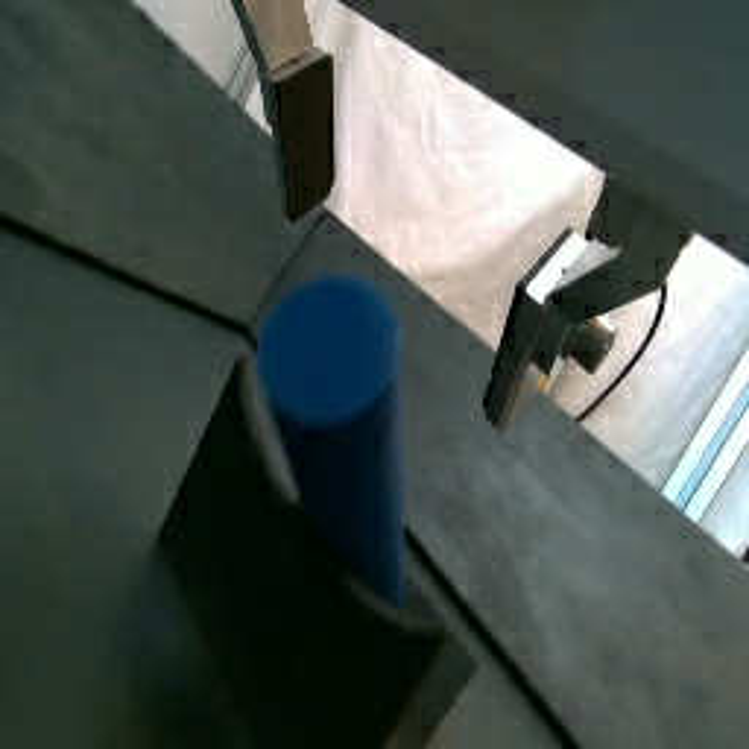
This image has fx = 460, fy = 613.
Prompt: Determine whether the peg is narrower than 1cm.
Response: no

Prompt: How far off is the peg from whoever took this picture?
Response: about 12cm

